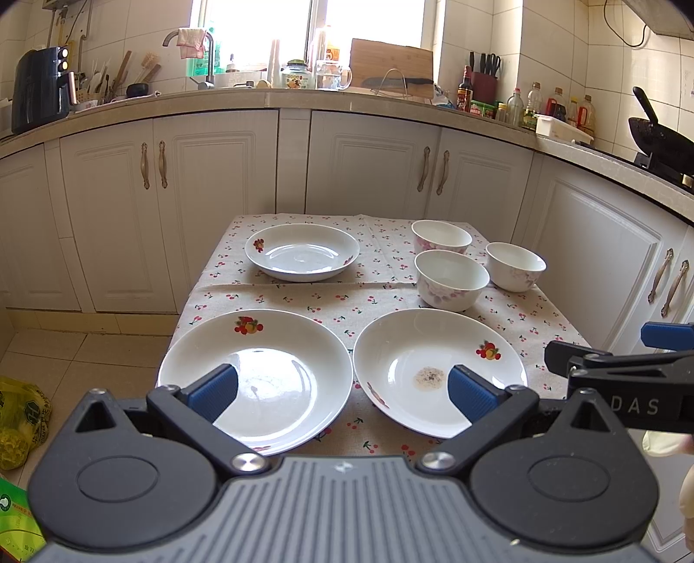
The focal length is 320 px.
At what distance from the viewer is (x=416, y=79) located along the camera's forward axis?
1077 millimetres

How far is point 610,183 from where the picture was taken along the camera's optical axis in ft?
1.97

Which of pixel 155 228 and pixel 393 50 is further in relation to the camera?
pixel 393 50

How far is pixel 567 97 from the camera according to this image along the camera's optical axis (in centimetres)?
96.9

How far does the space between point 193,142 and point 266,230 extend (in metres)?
0.47

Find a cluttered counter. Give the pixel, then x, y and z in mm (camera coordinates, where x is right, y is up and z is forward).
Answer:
(304, 93), at (-100, 499, 703)

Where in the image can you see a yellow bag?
(18, 416)

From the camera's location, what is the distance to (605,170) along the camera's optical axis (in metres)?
0.57

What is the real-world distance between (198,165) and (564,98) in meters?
1.45

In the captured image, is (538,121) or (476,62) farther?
(476,62)

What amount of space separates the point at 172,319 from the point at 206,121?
2.285ft

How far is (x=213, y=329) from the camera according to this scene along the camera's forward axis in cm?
32.5

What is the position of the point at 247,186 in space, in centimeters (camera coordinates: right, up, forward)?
(-27.6, 30.0, 85.9)

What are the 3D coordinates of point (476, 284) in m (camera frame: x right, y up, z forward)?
(0.189, 0.010, 0.433)

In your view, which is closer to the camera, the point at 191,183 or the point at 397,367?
the point at 397,367

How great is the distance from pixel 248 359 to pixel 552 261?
3.148 ft

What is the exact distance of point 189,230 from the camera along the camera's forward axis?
2.954 feet

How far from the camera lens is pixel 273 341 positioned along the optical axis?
341 millimetres

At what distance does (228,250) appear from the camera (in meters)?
0.54
